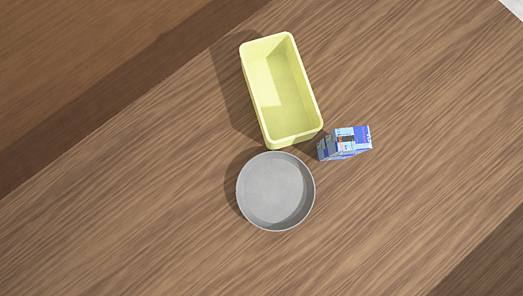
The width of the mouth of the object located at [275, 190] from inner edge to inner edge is 129 mm.
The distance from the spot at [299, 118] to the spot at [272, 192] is 144 mm.
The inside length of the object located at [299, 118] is 169 mm.
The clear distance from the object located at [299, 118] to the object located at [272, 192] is 5 mm.
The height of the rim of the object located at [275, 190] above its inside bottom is 18 mm.
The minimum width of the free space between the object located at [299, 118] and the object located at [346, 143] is 13 mm.
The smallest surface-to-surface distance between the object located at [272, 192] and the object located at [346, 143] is 27 mm.
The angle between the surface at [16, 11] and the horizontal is 90 degrees.
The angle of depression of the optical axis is 80 degrees.
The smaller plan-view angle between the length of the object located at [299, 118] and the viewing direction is 16 degrees.
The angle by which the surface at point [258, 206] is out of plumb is 90 degrees.
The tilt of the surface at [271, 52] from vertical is 1 degree.
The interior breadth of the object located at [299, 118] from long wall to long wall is 84 mm.
